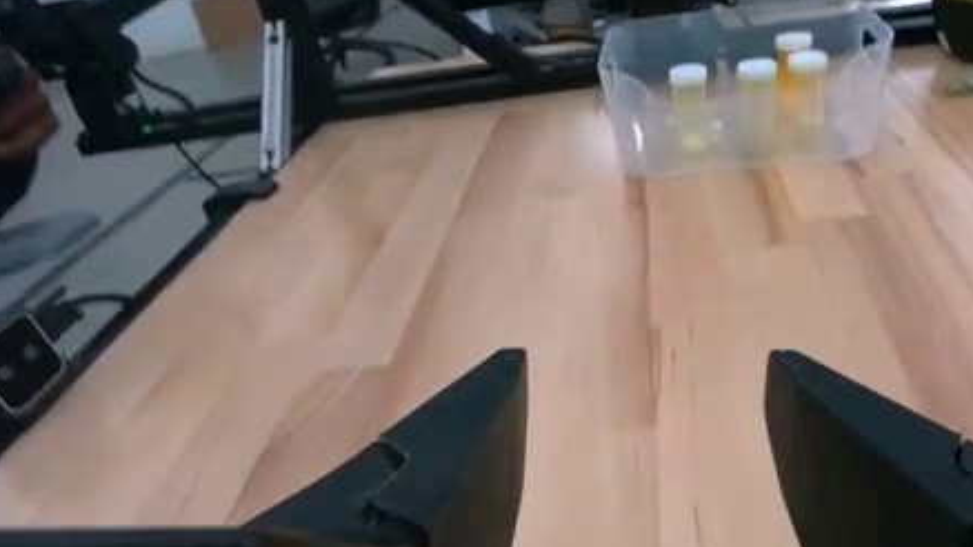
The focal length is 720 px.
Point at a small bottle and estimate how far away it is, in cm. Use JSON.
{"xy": [758, 70], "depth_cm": 49.6}
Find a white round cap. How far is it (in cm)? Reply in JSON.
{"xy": [689, 74], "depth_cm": 50.2}
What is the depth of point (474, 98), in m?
0.74
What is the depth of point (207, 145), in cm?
78.8
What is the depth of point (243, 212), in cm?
59.2
